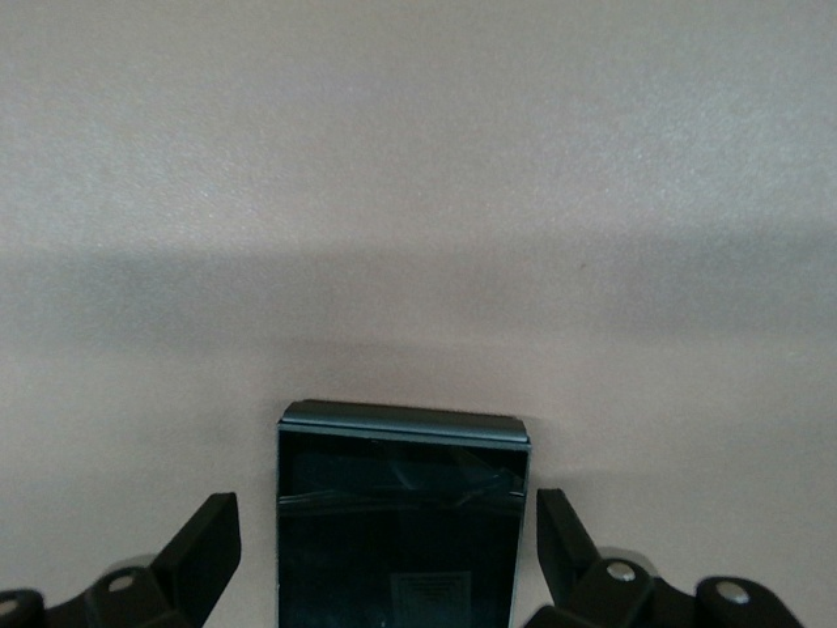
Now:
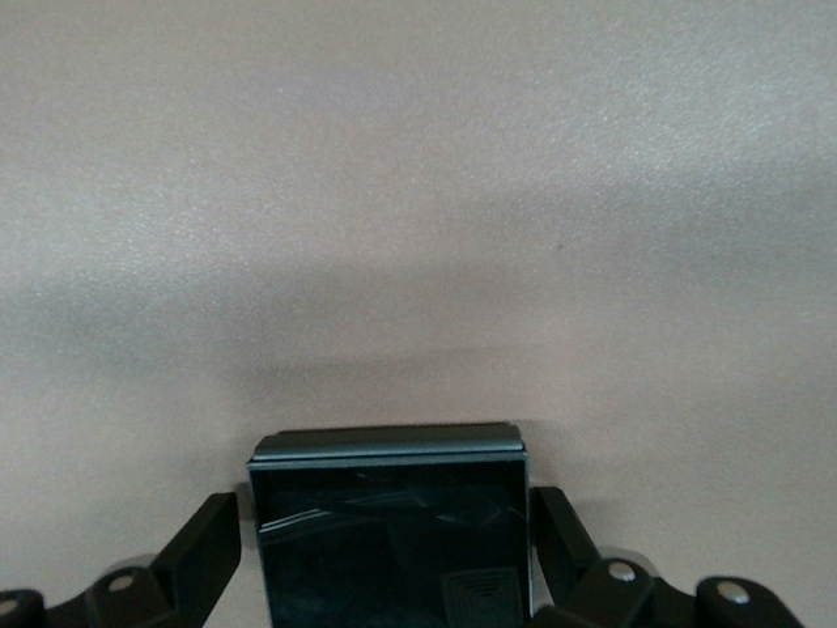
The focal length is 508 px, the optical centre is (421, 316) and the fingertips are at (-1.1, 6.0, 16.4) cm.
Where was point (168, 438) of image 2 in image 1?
[200, 393]
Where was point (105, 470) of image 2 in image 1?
[137, 415]
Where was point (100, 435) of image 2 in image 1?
[137, 381]
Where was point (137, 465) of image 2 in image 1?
[169, 414]
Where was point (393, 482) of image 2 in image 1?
[409, 459]
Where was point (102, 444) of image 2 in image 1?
[138, 390]
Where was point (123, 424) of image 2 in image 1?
[161, 374]
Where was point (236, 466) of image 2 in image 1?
[259, 426]
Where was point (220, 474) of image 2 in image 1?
[244, 431]
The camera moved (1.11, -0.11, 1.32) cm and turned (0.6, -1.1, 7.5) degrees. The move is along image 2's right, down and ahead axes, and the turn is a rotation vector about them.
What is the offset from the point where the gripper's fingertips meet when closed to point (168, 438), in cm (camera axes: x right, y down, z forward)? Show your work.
Match in image 1: (200, 393)
Lens distortion: small
Corrected for the turn = (200, 393) rotated by (-0.6, 1.1, -7.5) degrees = (223, 425)
Disparity in x = 223 - 168 = 55 px
Pixels from centre = 223 - 421 = -198 px
Depth = (focal length * move right - pixels from centre * move ahead) / disparity = (508 * 1.11 - (-198) * 1.32) / 55 = (563.88 - (-261.36)) / 55 = 825.24 / 55 = 15.0 cm
Right of the camera ~ -7.6 cm
Down from the camera ~ 3.7 cm
Offset = (right, down, depth) - fingertips = (-7.6, 3.7, 15.0) - (-1.1, 6.0, 16.4) = (-6.5, -2.3, -1.4) cm
Would the fingertips close on that exact spot? no
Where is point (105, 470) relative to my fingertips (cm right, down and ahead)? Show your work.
Match in image 1: (137, 415)
Lens distortion: small
Corrected for the turn = (137, 415) rotated by (-0.6, 1.1, -7.5) degrees = (164, 455)
Disparity in x = 164 - 105 = 59 px
Pixels from centre = 164 - 421 = -257 px
Depth = (focal length * move right - pixels from centre * move ahead) / disparity = (508 * 1.11 - (-257) * 1.32) / 59 = (563.88 - (-339.24)) / 59 = 903.12 / 59 = 15.3 cm
Right of the camera ~ -9.7 cm
Down from the camera ~ 4.7 cm
Offset = (right, down, depth) - fingertips = (-9.7, 4.7, 15.3) - (-1.1, 6.0, 16.4) = (-8.6, -1.3, -1.1) cm
Would the fingertips close on that exact spot? no
